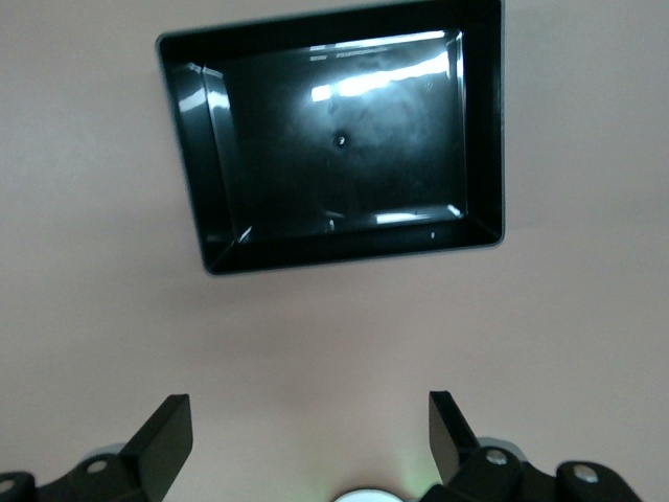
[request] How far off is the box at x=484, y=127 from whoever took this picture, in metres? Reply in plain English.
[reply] In camera coordinates, the box at x=484, y=127 has a depth of 0.434 m.
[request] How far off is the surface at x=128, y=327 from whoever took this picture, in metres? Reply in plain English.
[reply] In camera coordinates, the surface at x=128, y=327 has a depth of 0.577 m.
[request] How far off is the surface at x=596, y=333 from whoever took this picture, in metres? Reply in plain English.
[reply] In camera coordinates, the surface at x=596, y=333 has a depth of 0.558 m.
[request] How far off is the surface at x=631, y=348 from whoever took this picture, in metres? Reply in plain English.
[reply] In camera coordinates, the surface at x=631, y=348 has a depth of 0.564 m.
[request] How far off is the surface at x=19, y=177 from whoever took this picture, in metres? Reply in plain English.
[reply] In camera coordinates, the surface at x=19, y=177 has a depth of 0.516 m.
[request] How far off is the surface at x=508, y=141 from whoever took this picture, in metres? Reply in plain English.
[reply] In camera coordinates, the surface at x=508, y=141 has a depth of 0.488 m.
